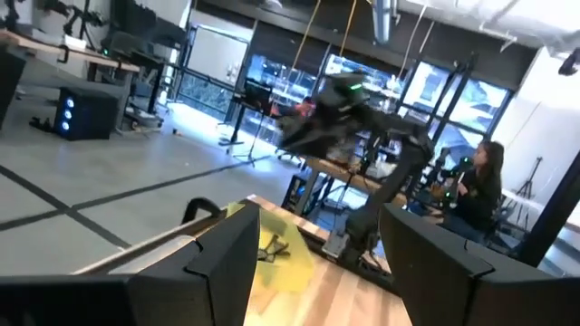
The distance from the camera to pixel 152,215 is 85.2 in.
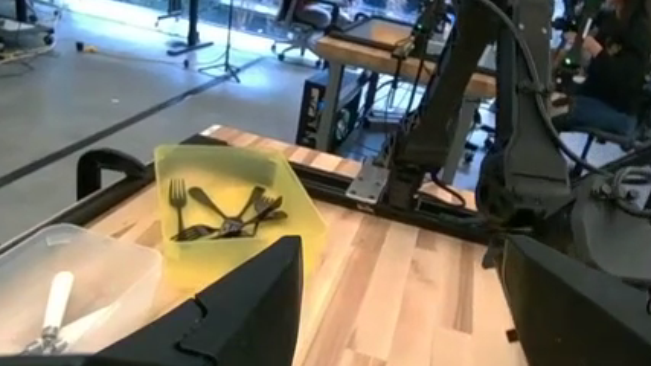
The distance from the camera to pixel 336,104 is 83.6 in.
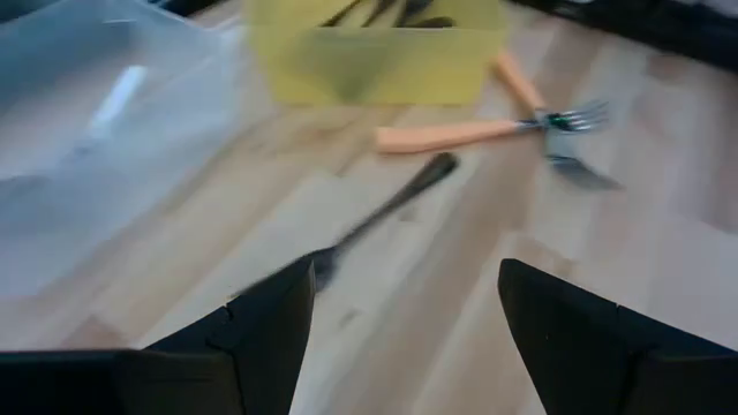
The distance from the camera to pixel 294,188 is 9.7 in.
